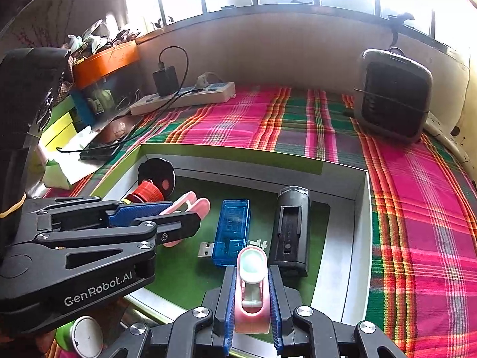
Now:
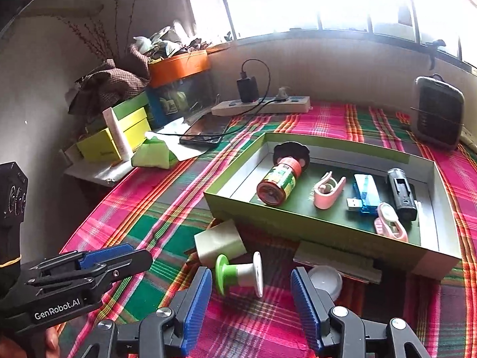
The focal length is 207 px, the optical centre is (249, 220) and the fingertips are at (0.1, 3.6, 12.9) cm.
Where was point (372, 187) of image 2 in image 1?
[242, 222]
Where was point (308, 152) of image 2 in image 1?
[173, 169]
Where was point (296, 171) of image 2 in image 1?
[149, 198]
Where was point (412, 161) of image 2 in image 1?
[328, 171]
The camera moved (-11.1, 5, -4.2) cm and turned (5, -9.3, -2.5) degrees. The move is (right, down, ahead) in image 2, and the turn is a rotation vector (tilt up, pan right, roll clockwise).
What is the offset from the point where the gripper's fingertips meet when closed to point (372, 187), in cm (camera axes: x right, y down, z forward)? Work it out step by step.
In image 1: (242, 222)
Lens distortion: too large to triangulate
Depth by eye ≈ 18.6 cm
Right of the camera ≈ 12.8 cm
Down from the camera ≈ -3.5 cm
Offset = (right, down, depth) - fingertips = (12.8, -3.5, 18.6) - (0.1, 3.6, 12.9) = (12.7, -7.1, 5.7) cm
Between the fingers? no
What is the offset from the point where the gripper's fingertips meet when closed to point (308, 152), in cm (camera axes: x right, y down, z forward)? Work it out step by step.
In image 1: (173, 169)
Lens distortion: too large to triangulate
Depth by eye ≈ 23.5 cm
Right of the camera ≈ 7.3 cm
Down from the camera ≈ -8.3 cm
Offset = (right, down, depth) - fingertips = (7.3, -8.3, 23.5) - (0.1, 3.6, 12.9) = (7.2, -11.9, 10.6) cm
Between the fingers? no
